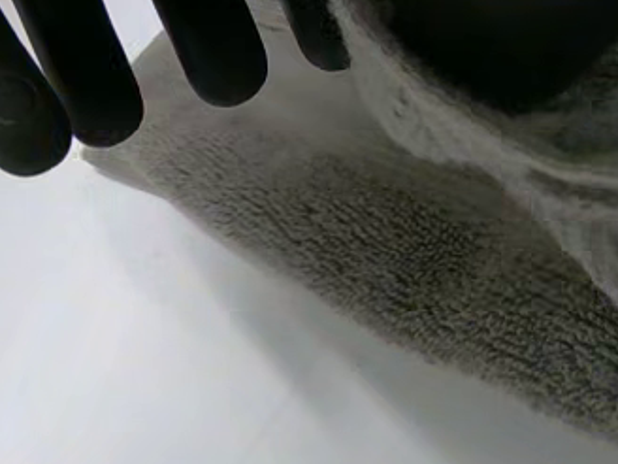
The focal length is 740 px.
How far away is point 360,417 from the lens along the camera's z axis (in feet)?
0.69

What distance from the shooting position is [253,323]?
0.818ft

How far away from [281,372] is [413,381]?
0.154ft

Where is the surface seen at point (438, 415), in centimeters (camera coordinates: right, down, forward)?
(3.2, 4.6, 19.7)

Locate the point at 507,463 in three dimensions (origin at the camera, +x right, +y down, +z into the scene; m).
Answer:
(0.046, 0.054, 0.184)

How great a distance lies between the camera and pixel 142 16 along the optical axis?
38.7 centimetres

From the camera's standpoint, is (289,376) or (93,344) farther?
(93,344)

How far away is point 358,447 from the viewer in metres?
0.21

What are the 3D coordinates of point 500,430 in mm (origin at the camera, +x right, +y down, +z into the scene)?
(45, 47, 187)

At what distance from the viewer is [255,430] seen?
9.18 inches

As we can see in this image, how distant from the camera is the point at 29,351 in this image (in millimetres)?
336

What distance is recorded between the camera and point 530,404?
0.603 ft

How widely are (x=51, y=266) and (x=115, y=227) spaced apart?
0.05 metres

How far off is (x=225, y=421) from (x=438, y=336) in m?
0.08

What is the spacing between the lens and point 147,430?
0.27 m

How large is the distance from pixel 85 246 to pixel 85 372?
0.06m

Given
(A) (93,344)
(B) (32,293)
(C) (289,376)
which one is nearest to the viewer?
(C) (289,376)

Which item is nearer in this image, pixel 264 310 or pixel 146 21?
pixel 264 310

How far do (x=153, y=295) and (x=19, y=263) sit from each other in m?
0.12

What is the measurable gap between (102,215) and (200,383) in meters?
0.11

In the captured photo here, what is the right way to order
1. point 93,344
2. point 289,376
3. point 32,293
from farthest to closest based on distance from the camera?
point 32,293, point 93,344, point 289,376

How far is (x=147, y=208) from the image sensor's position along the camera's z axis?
312 millimetres
